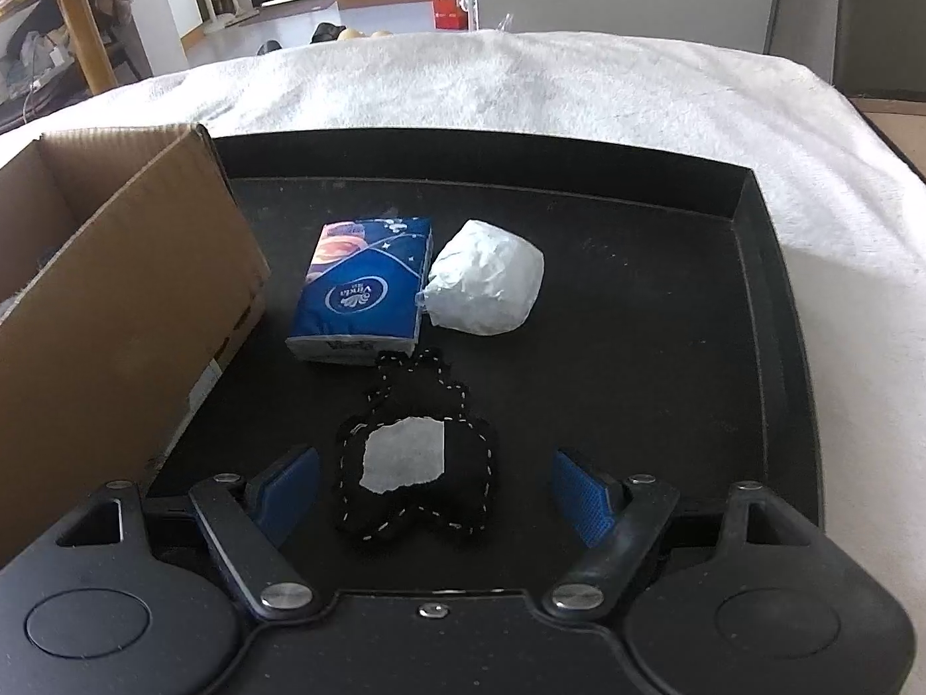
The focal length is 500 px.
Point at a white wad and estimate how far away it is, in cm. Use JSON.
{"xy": [486, 286], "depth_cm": 16.0}
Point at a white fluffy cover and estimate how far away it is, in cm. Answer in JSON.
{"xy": [586, 90], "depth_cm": 31.9}
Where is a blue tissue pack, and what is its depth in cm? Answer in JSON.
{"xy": [364, 296], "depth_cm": 17.1}
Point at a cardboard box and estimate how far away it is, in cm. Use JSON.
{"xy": [89, 322], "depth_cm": 11.4}
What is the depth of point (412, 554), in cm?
12.9
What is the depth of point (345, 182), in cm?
25.2
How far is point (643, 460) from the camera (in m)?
0.140
